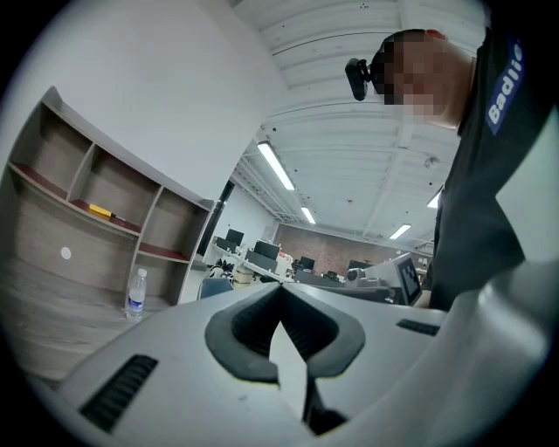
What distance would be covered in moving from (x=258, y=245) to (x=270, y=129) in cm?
237.3

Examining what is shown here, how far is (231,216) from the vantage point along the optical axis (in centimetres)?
398.5

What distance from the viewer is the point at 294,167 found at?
8.568 ft

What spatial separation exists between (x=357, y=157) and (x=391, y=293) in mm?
2326

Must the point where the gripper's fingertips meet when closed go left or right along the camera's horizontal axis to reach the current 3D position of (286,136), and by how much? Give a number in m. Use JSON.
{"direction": "right", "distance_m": 0.099}

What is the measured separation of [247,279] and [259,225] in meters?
2.34

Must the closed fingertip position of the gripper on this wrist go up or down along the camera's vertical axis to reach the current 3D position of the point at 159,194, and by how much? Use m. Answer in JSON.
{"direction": "up", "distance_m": 0.158}

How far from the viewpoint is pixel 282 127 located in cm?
178.6

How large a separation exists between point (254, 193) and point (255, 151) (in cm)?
194.9

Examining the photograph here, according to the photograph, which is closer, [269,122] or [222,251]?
[269,122]

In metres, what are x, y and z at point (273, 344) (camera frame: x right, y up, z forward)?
(-0.080, -1.754, 1.482)

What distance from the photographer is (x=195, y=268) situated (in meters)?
2.83

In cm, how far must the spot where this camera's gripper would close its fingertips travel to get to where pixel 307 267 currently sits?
493.2

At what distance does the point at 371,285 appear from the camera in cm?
14.1

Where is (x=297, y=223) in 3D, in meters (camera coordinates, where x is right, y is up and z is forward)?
(0.696, -0.083, 5.076)

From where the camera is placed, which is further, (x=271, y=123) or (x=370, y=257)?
(x=370, y=257)

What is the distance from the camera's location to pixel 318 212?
4.35 meters

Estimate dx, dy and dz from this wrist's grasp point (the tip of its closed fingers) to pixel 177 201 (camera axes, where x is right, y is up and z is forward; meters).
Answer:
(-0.515, 0.156, 0.451)

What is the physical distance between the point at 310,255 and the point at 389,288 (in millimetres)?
4941

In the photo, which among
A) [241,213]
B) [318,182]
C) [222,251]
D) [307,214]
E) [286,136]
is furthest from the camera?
[241,213]

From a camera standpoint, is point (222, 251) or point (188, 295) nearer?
point (188, 295)

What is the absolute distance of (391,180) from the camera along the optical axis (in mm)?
1666

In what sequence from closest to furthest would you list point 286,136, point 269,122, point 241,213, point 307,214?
point 269,122
point 286,136
point 307,214
point 241,213

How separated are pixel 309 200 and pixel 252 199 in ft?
6.63

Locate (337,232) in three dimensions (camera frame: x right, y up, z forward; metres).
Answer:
(2.134, -0.401, 4.609)

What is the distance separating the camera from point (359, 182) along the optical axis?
7.629ft

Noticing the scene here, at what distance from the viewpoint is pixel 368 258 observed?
4.04 metres
